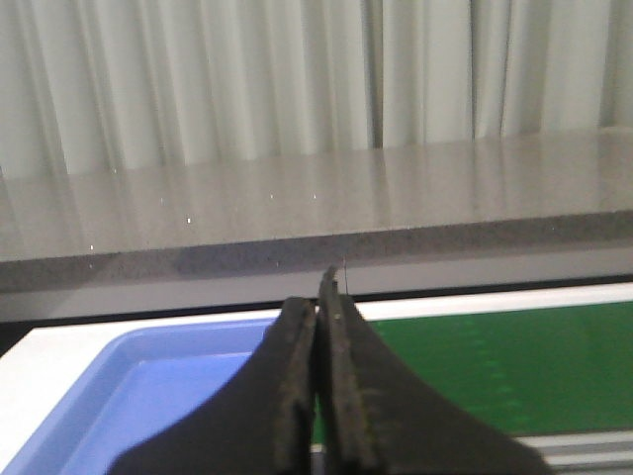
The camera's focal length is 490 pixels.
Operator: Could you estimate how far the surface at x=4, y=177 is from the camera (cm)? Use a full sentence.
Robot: The surface at x=4, y=177 has a depth from the camera of 117.3 cm.
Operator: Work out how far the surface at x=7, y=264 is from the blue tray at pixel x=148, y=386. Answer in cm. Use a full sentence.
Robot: Taking depth into account, the surface at x=7, y=264 and the blue tray at pixel x=148, y=386 are 26.8 cm apart.
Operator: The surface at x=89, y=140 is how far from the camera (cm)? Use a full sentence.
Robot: Along the camera's viewing axis, the surface at x=89, y=140 is 117.4 cm out.
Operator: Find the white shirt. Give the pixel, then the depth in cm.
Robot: I don't see a white shirt.
